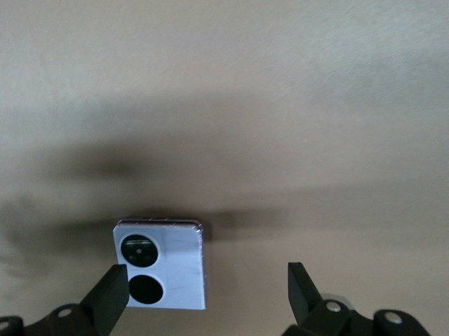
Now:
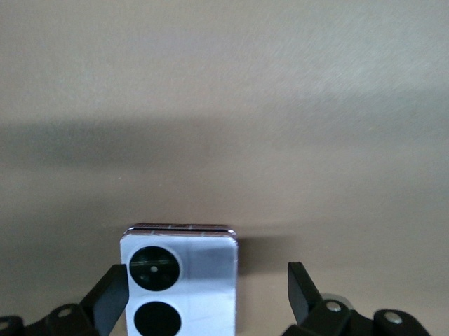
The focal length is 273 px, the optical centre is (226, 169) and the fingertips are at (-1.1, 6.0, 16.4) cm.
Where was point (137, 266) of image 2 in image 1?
[127, 249]
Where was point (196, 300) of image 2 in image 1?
[172, 274]
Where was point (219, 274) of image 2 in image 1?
[188, 255]
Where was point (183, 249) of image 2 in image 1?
[160, 236]
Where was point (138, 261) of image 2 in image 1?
[127, 245]
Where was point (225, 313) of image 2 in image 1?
[196, 284]
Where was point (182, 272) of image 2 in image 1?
[160, 253]
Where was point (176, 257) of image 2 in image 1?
[154, 242]
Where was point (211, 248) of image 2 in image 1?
[181, 236]
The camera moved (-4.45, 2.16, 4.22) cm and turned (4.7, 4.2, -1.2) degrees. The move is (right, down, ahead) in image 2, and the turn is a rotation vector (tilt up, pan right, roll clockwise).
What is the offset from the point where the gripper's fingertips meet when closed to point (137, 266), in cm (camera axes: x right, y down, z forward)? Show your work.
Same point in image 1: (127, 249)
Lens distortion: small
Corrected for the turn = (127, 249) rotated by (-4.7, -4.2, 1.2) degrees = (98, 274)
Disparity in x = 98 - 137 = -39 px
Pixels from centre = 98 - 226 = -128 px
Depth = (focal length * move right - pixels from centre * move ahead) / disparity = (273 * (-4.45) - (-128) * 4.22) / (-39) = (-1214.85 - (-540.16)) / (-39) = -674.69 / (-39) = 17.3 cm
Right of the camera = (x - centre x) * depth / focal length = (137 - 226) * 17.3 / 273 = -5.6 cm
Down from the camera = (y - centre y) * depth / focal length = (266 - 169) * 17.3 / 273 = 6.1 cm
Offset = (right, down, depth) - fingertips = (-5.6, 6.1, 17.3) - (-1.1, 6.0, 16.4) = (-4.5, 0.1, 0.9) cm
Between the fingers? maybe
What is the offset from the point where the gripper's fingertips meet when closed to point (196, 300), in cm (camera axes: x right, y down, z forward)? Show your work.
Same point in image 1: (172, 274)
Lens distortion: small
Corrected for the turn = (172, 274) rotated by (-4.7, -4.2, 1.2) degrees = (146, 301)
Disparity in x = 146 - 196 = -50 px
Pixels from centre = 146 - 226 = -80 px
Depth = (focal length * move right - pixels from centre * move ahead) / disparity = (273 * (-4.45) - (-80) * 4.22) / (-50) = (-1214.85 - (-337.6)) / (-50) = -877.25 / (-50) = 17.5 cm
Right of the camera ≈ -1.9 cm
Down from the camera ≈ 8.5 cm
Offset = (right, down, depth) - fingertips = (-1.9, 8.5, 17.5) - (-1.1, 6.0, 16.4) = (-0.8, 2.5, 1.1) cm
Between the fingers? no
